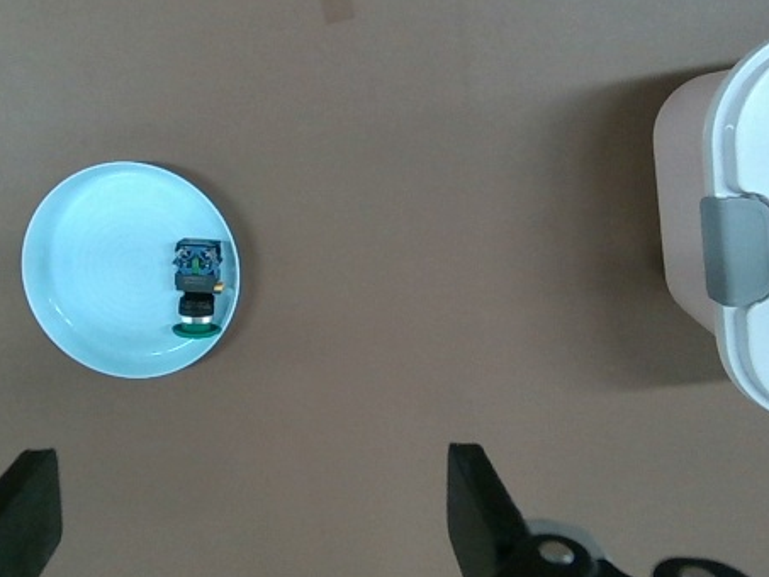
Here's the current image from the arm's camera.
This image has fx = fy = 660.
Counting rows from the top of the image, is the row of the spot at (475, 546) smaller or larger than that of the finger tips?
larger
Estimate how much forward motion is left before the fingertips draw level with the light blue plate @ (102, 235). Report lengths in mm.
393
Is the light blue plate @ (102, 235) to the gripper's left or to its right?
left
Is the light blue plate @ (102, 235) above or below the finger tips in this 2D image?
above
